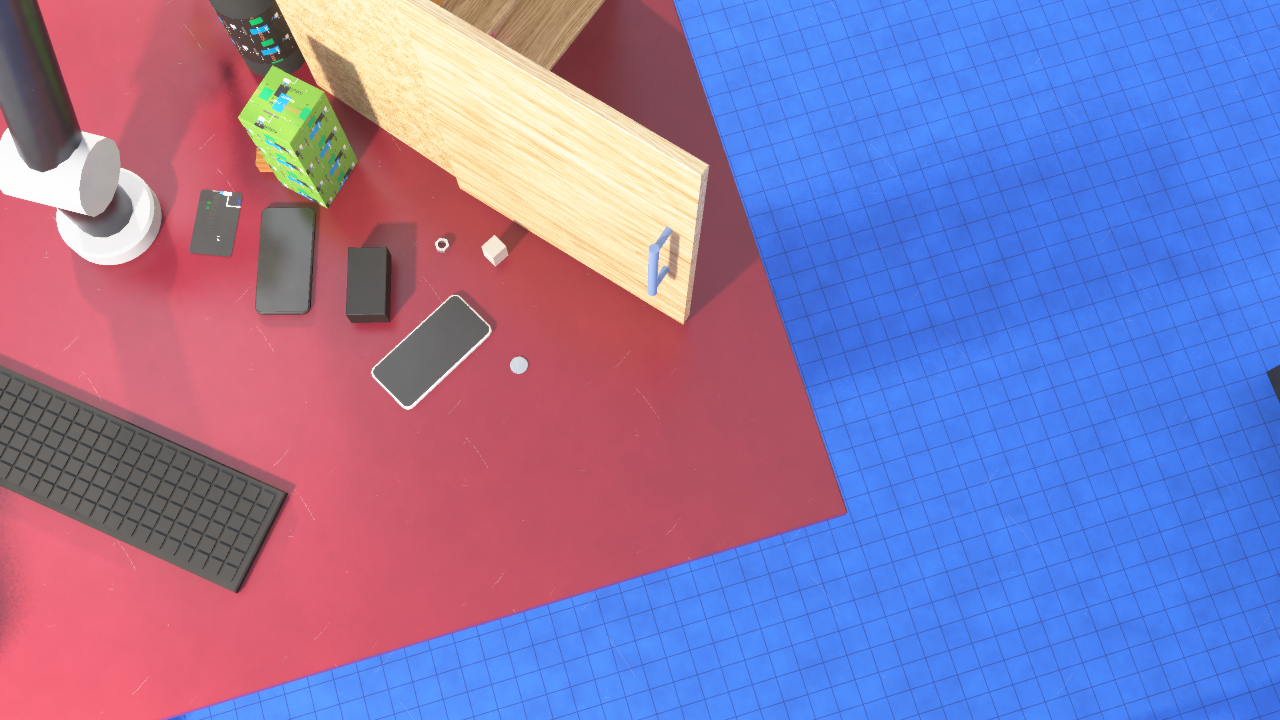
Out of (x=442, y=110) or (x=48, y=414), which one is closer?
(x=442, y=110)

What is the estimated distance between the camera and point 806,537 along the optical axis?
2444 millimetres

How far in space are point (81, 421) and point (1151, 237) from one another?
192.3 centimetres

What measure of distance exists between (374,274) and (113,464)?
0.384 m

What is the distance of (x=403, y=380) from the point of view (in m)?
1.672

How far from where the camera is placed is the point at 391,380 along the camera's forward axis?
1671 mm

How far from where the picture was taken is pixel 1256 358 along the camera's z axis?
253.4 cm

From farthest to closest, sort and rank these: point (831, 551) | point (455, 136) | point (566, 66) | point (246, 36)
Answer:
point (831, 551)
point (566, 66)
point (246, 36)
point (455, 136)

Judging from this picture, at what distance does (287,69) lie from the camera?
1772mm

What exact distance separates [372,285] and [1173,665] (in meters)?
1.579

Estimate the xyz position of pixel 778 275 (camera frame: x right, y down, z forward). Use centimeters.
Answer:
(26.1, -15.9, 257.2)

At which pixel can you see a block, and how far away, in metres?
[494, 250], 1.689 metres

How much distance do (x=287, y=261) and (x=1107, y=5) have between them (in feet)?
5.911

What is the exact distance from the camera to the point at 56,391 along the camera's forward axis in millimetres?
1660

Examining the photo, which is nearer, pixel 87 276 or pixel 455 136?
pixel 455 136

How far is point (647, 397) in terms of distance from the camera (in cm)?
167.6

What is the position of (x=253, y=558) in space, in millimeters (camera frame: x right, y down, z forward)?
(-456, 234, 1613)

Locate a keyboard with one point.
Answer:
(132,482)

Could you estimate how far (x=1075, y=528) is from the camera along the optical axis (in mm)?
2450
